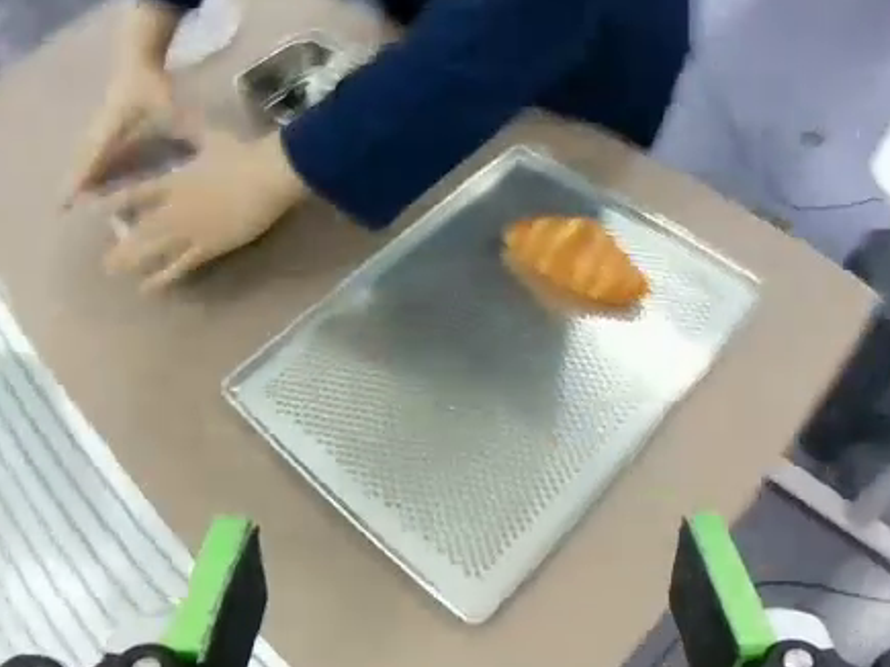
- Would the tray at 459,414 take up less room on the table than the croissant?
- No.
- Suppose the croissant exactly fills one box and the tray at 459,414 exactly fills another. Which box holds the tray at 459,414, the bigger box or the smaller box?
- The bigger box.
